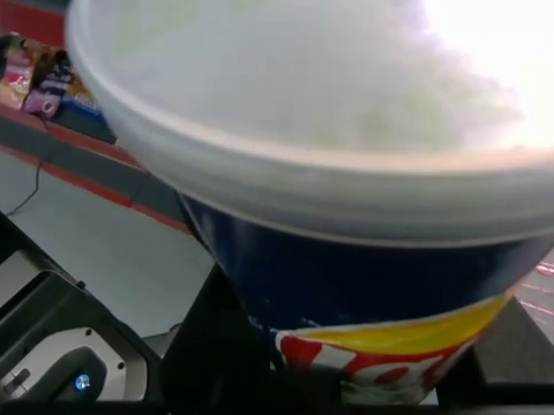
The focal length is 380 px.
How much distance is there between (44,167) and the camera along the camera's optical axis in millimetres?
1519

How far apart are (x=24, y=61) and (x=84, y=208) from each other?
0.600m

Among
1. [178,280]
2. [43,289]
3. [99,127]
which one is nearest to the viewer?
[43,289]

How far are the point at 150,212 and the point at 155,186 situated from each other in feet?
0.313

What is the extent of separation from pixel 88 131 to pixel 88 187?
0.553 meters

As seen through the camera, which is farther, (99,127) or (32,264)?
(99,127)

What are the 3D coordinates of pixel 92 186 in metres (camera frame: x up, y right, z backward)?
(0.076, -0.658, -1.416)

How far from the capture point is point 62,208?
1.527 meters

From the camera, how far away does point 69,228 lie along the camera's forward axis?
1487 mm

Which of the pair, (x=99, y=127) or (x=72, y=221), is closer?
(x=99, y=127)

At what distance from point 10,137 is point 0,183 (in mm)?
200

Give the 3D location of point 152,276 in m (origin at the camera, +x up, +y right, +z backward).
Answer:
(-0.236, -0.422, -1.335)

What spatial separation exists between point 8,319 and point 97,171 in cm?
101.8

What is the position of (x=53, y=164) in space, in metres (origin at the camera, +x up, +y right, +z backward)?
(0.163, -0.834, -1.491)

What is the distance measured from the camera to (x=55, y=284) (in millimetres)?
523

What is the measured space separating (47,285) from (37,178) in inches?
50.05

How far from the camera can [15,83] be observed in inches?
41.13

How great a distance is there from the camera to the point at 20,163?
164.2 centimetres

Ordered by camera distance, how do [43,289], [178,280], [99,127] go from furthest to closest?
[178,280] > [99,127] > [43,289]

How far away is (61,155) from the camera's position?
4.903 ft

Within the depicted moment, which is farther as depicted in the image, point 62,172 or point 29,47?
point 62,172

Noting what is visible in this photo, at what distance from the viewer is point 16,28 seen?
0.476m

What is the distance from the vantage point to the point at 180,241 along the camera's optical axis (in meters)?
1.347
